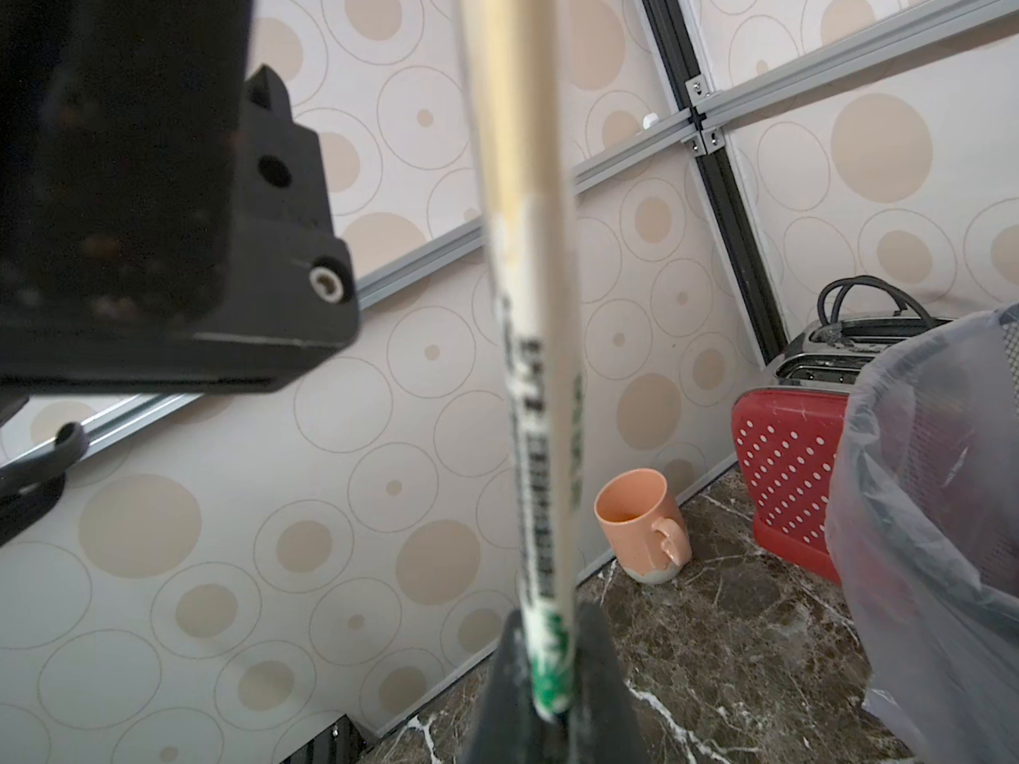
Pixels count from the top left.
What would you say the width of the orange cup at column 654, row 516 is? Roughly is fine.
8 centimetres
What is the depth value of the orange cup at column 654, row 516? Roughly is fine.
57 centimetres
